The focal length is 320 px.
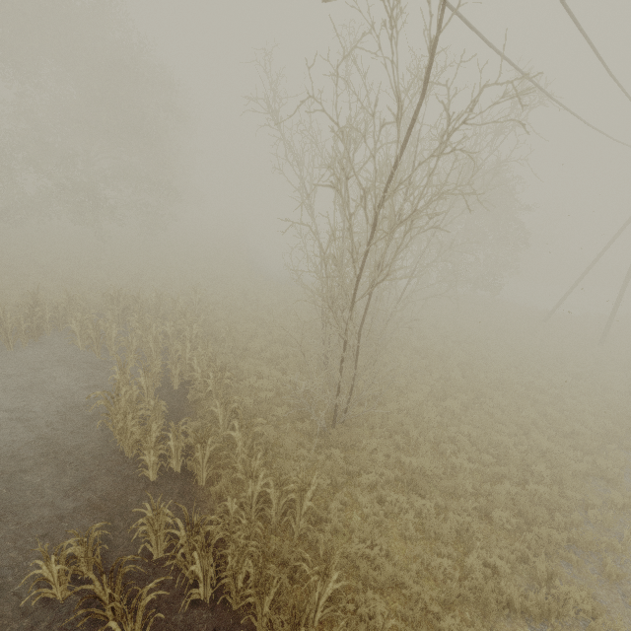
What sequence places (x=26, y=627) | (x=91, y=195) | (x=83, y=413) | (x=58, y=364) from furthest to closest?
(x=91, y=195) → (x=58, y=364) → (x=83, y=413) → (x=26, y=627)

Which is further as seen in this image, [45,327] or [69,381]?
[45,327]

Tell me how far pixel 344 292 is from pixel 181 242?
2997 cm

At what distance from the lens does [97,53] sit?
22.1 meters

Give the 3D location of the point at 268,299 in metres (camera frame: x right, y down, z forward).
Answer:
(-3.00, -1.04, 20.20)

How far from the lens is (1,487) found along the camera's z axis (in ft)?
23.9

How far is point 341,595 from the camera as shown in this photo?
5.25 metres

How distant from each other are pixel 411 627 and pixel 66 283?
850 inches

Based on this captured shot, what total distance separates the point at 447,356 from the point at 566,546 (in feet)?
29.8

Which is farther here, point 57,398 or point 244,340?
point 244,340

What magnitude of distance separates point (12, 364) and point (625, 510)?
20107 millimetres

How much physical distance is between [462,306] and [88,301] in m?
24.4

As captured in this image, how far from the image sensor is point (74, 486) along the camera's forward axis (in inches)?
296

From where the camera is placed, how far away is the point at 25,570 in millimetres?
5891

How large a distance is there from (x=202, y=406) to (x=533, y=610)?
9588mm

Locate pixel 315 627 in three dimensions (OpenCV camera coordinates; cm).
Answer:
(-1, 518, 524)

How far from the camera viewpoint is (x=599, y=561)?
7332 mm

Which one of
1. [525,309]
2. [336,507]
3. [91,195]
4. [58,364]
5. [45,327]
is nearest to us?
[336,507]

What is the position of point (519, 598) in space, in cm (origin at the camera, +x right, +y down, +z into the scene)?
(402, 560, 623)

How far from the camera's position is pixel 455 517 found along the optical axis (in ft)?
24.7

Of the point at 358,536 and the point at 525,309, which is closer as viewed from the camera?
the point at 358,536

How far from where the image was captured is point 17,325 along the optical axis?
12.0 m

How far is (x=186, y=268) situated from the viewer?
2445 cm
